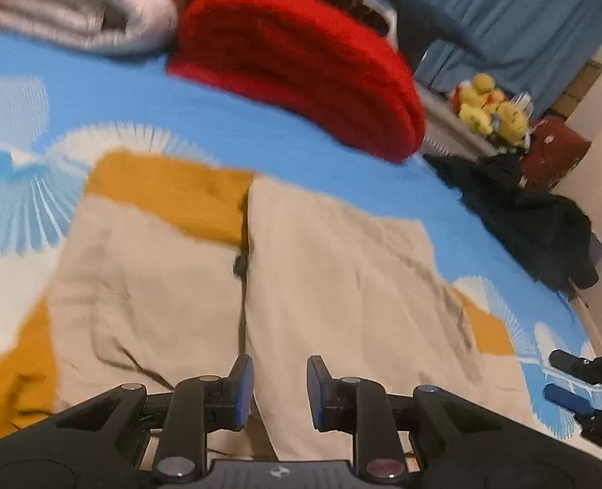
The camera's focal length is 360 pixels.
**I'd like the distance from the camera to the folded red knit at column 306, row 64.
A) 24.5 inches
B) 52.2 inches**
A) 24.5 inches

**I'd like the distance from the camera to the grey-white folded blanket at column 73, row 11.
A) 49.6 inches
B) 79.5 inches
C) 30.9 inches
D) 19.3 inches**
D) 19.3 inches

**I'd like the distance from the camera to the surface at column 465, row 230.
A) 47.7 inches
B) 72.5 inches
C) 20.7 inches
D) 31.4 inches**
D) 31.4 inches

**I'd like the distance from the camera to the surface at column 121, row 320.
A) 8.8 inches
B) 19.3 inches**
A) 8.8 inches

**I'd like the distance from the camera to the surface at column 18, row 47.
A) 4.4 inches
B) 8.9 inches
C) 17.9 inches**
C) 17.9 inches

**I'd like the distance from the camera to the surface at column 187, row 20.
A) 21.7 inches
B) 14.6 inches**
A) 21.7 inches

